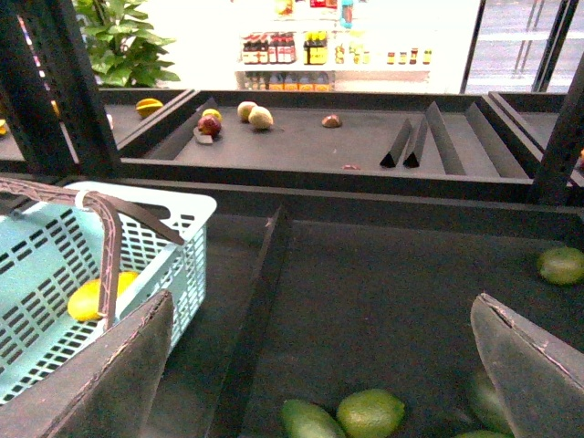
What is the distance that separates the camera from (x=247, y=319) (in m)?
0.53

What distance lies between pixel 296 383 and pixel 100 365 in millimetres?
491

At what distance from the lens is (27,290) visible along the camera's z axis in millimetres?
546

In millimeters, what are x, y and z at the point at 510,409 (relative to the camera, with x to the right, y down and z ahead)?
(52, 45, 87)

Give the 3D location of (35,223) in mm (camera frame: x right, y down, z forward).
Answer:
(-395, 0, 553)

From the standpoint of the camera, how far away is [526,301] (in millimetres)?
626

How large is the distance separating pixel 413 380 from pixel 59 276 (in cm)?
57.9

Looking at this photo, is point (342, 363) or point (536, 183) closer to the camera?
point (342, 363)

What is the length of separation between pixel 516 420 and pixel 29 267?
2.135ft

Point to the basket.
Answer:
(156, 249)

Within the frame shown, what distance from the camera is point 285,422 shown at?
440 millimetres

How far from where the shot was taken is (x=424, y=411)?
1.531 feet

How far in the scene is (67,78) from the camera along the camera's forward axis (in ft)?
2.63

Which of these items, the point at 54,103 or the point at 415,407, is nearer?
the point at 415,407

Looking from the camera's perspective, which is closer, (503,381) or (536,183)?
(503,381)

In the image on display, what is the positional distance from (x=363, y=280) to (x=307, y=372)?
0.746 ft

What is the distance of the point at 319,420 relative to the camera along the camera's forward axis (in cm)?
42.1

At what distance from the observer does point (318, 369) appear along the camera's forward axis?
535 mm
